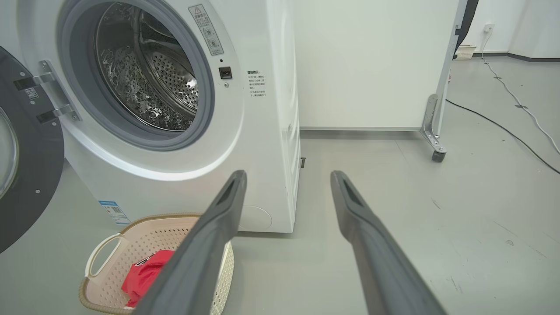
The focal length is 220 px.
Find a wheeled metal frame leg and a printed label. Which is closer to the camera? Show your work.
Wheeled metal frame leg: pixel (426, 131), depth ~ 94.0 cm
Printed label: pixel (111, 207), depth ~ 62.2 cm
Comparison: 62.2 < 94.0
Answer: printed label
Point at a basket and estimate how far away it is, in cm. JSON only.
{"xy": [156, 233], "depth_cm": 55.0}
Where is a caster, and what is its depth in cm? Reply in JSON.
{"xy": [438, 155], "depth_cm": 83.8}
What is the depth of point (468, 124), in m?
1.094
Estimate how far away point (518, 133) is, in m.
0.964
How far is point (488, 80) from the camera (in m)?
1.616
